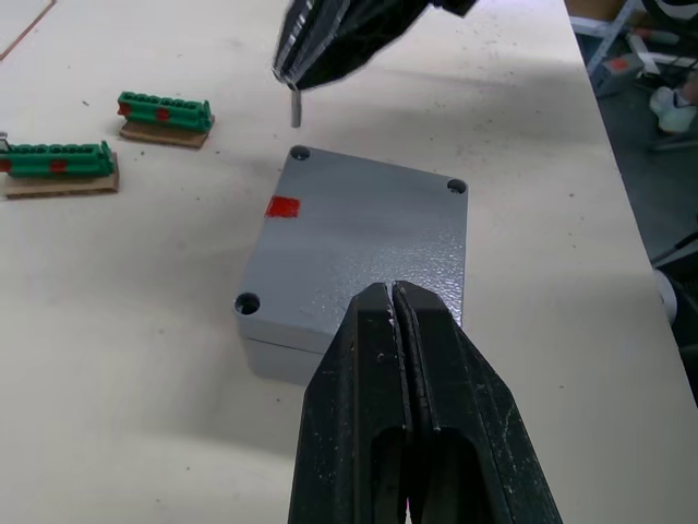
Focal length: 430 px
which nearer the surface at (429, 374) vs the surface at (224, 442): The surface at (429, 374)
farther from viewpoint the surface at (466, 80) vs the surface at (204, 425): The surface at (466, 80)
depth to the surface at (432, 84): 29.8 centimeters
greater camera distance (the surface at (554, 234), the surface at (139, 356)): The surface at (554, 234)
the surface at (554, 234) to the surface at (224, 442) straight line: 19.6 centimeters
